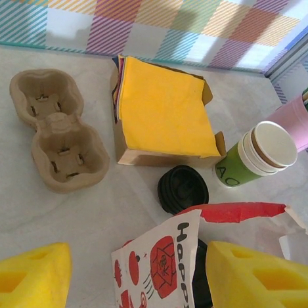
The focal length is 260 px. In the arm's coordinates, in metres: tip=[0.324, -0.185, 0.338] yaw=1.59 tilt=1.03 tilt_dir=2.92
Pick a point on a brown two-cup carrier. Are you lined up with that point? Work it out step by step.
Brown two-cup carrier: at (57, 128)
Going straight down, the gripper lands at: (50, 294)
Error right in the picture ≈ -0.029 m (as if seen from straight overhead; perspective puts the point's pixel right of the landing spot)
Error up in the picture ≈ 0.221 m
Picture right, in the arm's axes = (cos(yaw), sin(yaw)) = (cos(1.59), sin(1.59)) = (-0.019, 1.000)
Picture up, in the arm's axes = (-sin(yaw), cos(yaw)) = (-1.000, -0.019)
Move = error right × picture right + error up × picture up = -0.029 × (-0.019, 1.000) + 0.221 × (-1.000, -0.019) = (-0.220, -0.033) m
New position = tip + move = (0.324, -0.185) + (-0.220, -0.033) = (0.104, -0.218) m
Distance to move = √((-0.220)² + (-0.033)²) = 0.222 m
Lined up (within 0.02 m)? 0.222 ≥ 0.02, so no
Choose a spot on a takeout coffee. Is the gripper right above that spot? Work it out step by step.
Takeout coffee: at (259, 156)
Going straight down, the gripper lands at: (50, 294)
Error right in the picture ≈ 0.287 m
Error up in the picture ≈ 0.199 m
Picture right, in the arm's axes = (cos(yaw), sin(yaw)) = (cos(1.59), sin(1.59)) = (-0.019, 1.000)
Picture up, in the arm's axes = (-sin(yaw), cos(yaw)) = (-1.000, -0.019)
Move = error right × picture right + error up × picture up = 0.287 × (-0.019, 1.000) + 0.199 × (-1.000, -0.019) = (-0.204, 0.283) m
New position = tip + move = (0.324, -0.185) + (-0.204, 0.283) = (0.120, 0.098) m
Distance to move = √((-0.204)² + 0.283²) = 0.349 m
Lined up (within 0.02 m)? 0.349 ≥ 0.02, so no
